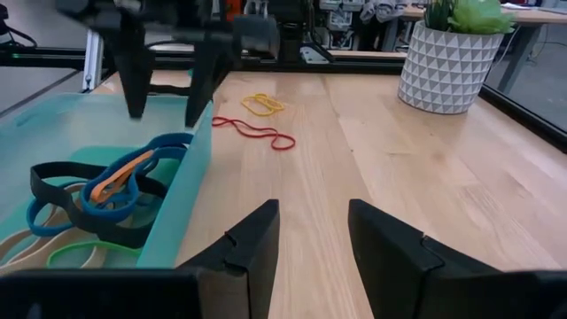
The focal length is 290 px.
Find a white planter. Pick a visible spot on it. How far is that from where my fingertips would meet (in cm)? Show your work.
Where the fingertips would meet: pixel (312, 210), depth ≈ 10.9 cm
White planter: pixel (449, 58), depth ≈ 42.9 cm
Forward = object depth - fingertip depth = 42.9 - 10.9 = 32.0 cm
Right of the fingertips ≈ 23.7 cm
Down from the fingertips ≈ -17.2 cm
Distance = √(forward² + right² + down²) = √(32.0² + 23.7² + (-17.2)²) = 43.4 cm
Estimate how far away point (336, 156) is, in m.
0.366
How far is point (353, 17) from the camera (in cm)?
201.5
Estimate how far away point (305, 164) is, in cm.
34.9
